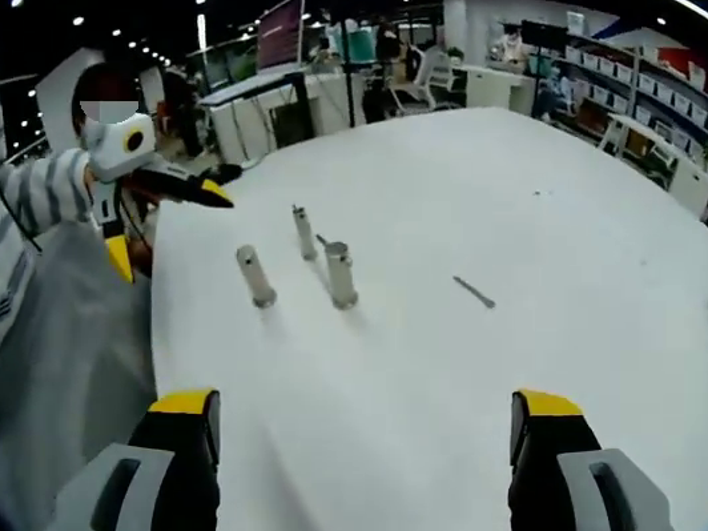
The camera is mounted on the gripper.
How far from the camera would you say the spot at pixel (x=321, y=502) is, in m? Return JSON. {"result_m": 0.143}
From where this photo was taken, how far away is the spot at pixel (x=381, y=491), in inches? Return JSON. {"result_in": 5.8}
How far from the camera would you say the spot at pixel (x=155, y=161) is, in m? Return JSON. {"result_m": 0.264}
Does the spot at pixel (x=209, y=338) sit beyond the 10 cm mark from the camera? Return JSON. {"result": true}
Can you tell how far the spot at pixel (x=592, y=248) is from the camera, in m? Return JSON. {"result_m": 0.290}
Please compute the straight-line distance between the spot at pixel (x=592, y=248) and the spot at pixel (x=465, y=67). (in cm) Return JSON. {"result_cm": 361.8}
